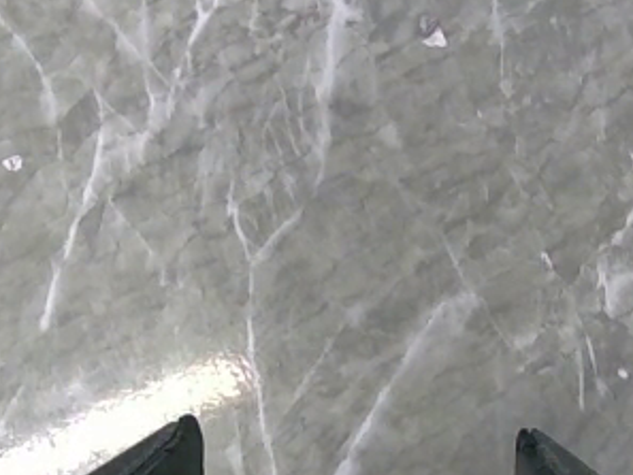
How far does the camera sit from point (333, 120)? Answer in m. 0.349 meters
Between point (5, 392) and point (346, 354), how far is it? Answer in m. 0.131 meters
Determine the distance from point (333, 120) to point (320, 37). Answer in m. 0.036 meters
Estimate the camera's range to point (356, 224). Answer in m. 0.339 meters
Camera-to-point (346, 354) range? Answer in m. 0.327 meters
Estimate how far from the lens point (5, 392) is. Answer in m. 0.322 meters
